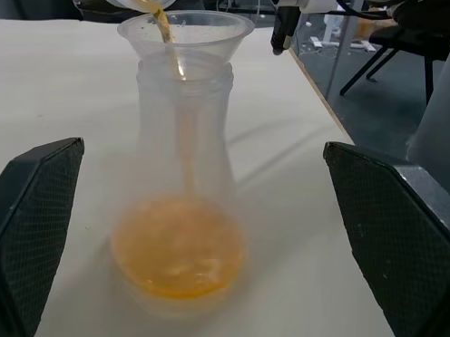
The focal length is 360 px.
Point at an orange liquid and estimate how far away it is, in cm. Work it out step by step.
Location: (178, 246)
Opposite edges: (112, 246), (243, 246)
Size in the image = 243 - 112 = 131 px
True size ≈ 8.0 cm
Depth = focal length * true size / size in the image = 360 * 8.0 / 131 = 22.0 cm
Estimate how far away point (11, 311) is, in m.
0.061
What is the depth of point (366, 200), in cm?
8.0
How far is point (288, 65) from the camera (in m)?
0.503
